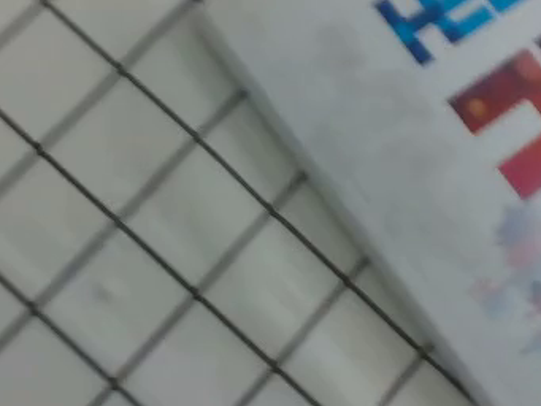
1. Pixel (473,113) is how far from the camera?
Approximately 452 mm.
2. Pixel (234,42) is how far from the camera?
Approximately 446 mm.
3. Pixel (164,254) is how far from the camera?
Approximately 411 mm.
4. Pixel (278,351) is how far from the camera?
Approximately 409 mm.
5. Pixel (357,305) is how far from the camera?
Approximately 423 mm.
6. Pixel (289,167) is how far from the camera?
Approximately 436 mm.
